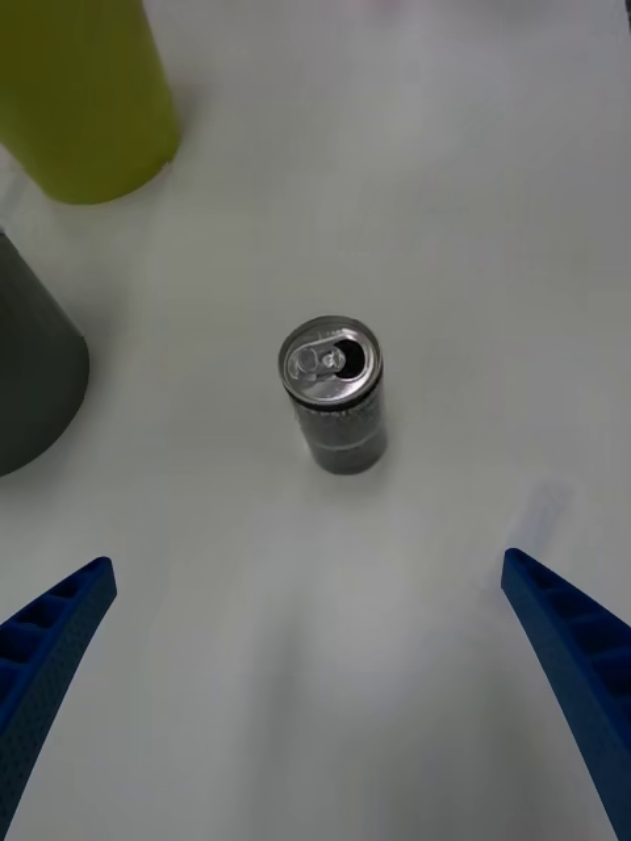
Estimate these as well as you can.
**Question:** To grasp the can at (x=334, y=381), what opening width is needed? Give it in cm. A rough figure will do. Reply in plain English.
**Answer:** The can at (x=334, y=381) is approximately 5 centimeters in width.

**Question:** How far does the can at (x=334, y=381) lie from the point of view of this shot? Give it in cm. A rough figure will do. Reply in plain English.
**Answer:** The distance between the camera and the can at (x=334, y=381) comes out to 25 centimeters.

